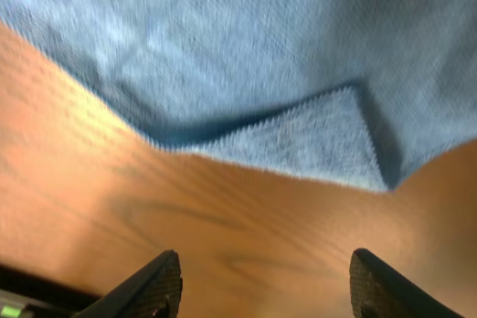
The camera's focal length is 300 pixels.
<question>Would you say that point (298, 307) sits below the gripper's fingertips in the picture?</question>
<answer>Yes.</answer>
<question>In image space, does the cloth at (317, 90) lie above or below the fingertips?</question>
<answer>In the frame, the cloth at (317, 90) is above the fingertips.</answer>
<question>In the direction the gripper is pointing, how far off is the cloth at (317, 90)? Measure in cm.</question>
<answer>It's 8.0 cm.</answer>
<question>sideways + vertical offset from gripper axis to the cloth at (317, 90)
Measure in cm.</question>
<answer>Shift 2.8 cm to the right and 4.2 cm up.</answer>
